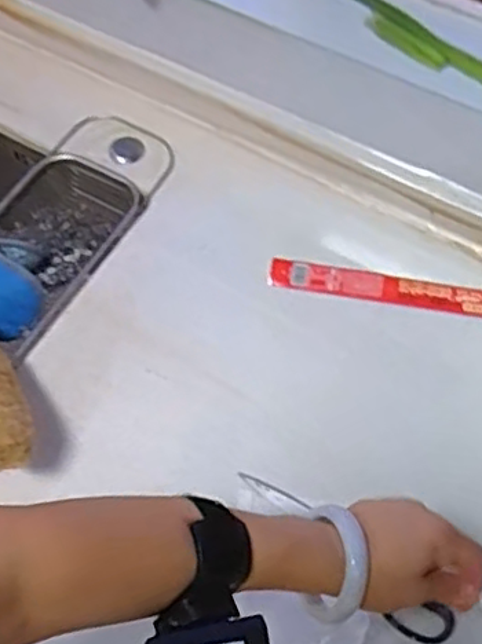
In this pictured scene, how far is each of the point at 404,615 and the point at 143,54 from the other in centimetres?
58.9

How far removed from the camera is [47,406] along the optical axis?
667 mm

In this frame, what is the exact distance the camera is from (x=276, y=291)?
2.392 feet

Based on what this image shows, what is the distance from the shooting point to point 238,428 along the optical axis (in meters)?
0.683

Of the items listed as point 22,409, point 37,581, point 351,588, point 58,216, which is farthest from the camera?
point 58,216

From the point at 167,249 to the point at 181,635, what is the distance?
431mm

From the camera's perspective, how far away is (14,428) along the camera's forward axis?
57.4 centimetres

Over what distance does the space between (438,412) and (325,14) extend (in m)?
0.379

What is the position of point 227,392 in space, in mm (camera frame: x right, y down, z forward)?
(-12, 64, 692)

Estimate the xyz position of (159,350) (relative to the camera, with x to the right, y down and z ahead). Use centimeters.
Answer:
(-7.4, 2.6, 69.7)

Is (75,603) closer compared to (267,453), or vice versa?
(75,603)

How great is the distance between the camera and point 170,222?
30.25 inches

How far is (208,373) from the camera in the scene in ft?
2.278

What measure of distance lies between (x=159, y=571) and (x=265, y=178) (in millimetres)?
492

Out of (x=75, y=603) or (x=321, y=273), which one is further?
(x=321, y=273)

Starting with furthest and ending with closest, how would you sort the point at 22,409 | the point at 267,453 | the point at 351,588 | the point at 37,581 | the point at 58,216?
the point at 58,216
the point at 267,453
the point at 22,409
the point at 351,588
the point at 37,581

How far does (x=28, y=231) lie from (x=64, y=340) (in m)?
0.145

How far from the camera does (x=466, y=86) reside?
690mm

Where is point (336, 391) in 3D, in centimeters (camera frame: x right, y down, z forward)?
(8.7, 6.4, 70.4)

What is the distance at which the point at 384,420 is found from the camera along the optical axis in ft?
2.294

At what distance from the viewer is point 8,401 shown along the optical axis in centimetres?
59.3

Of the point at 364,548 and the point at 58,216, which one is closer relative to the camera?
the point at 364,548

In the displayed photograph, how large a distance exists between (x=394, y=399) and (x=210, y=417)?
17.0 cm
